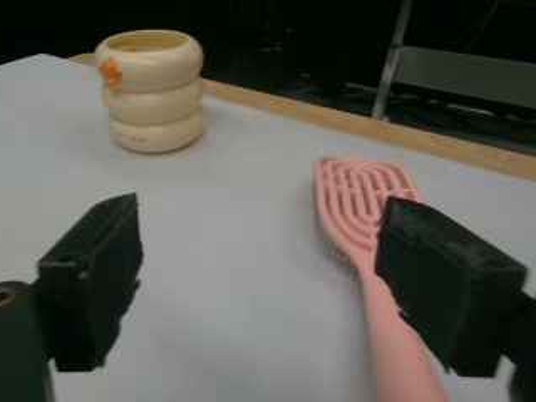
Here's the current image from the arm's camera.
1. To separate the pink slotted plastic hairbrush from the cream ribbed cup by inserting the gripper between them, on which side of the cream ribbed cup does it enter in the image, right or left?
right
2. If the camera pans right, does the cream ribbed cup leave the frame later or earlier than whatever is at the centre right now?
earlier
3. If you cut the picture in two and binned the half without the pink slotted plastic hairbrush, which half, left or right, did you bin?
left
